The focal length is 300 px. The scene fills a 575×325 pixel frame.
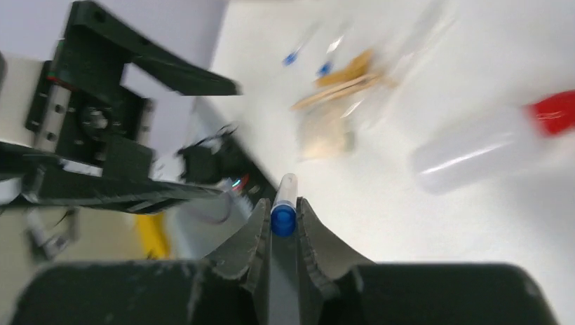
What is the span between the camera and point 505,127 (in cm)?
26.8

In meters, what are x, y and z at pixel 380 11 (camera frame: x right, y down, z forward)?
(0.126, -0.205, 0.412)

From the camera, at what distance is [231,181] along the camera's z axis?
2.238 feet

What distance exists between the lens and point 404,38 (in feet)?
1.271

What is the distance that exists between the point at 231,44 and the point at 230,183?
12.79 inches

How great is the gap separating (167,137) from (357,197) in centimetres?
67.1

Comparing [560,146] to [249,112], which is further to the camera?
[249,112]

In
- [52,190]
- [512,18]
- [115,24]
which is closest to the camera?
[52,190]

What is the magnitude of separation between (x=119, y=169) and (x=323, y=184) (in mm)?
325

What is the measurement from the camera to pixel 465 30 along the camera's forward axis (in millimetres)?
332

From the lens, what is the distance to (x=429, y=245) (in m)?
0.369

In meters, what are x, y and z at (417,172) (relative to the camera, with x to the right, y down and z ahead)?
(0.141, 0.011, 0.327)

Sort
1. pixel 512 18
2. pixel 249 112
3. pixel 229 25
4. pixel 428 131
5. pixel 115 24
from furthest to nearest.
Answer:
pixel 229 25 → pixel 249 112 → pixel 428 131 → pixel 512 18 → pixel 115 24

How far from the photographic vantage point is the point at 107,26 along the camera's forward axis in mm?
216

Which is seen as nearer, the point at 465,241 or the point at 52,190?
the point at 52,190

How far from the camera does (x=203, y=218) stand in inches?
32.48

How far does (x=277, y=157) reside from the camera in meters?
0.594

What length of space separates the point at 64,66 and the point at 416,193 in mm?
375

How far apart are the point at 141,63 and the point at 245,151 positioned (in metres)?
0.444

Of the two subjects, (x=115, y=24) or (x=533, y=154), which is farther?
(x=533, y=154)

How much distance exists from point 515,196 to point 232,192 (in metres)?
0.521

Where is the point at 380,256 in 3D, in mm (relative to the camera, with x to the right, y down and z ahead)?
(131, 132, 423)

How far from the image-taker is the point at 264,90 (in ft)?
2.029
